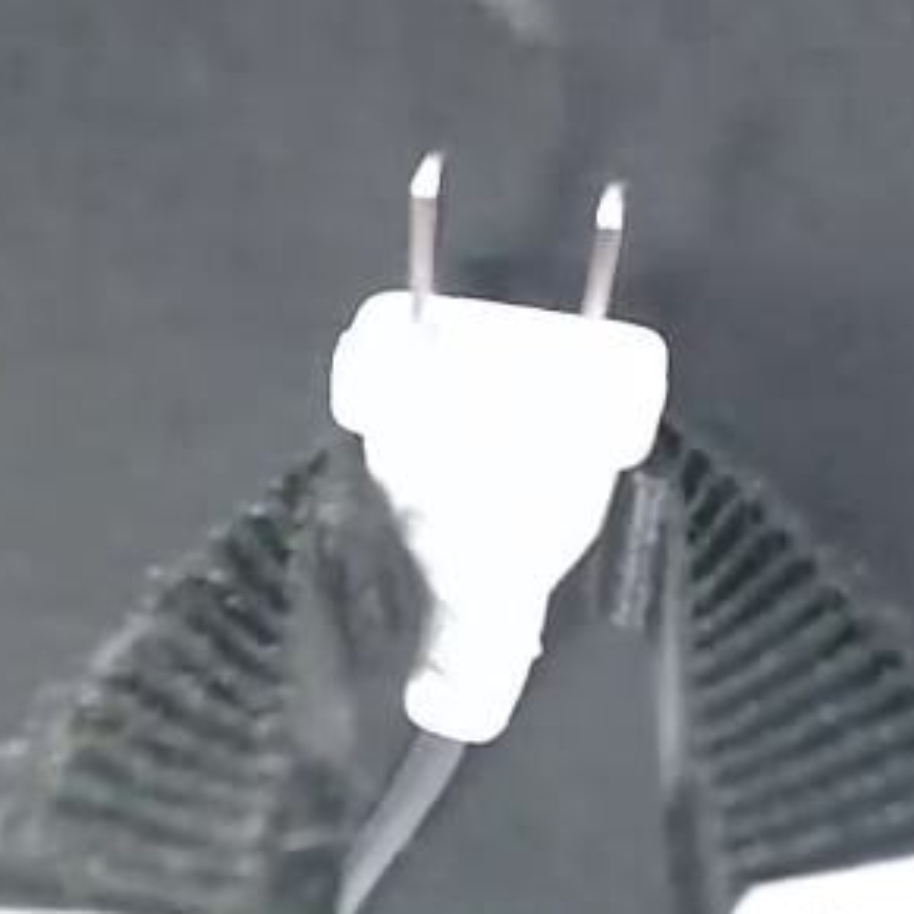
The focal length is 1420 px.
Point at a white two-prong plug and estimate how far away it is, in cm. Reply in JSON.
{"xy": [500, 397], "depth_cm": 10.5}
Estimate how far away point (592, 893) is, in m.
0.146
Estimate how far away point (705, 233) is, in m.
0.122
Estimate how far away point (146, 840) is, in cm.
8.1
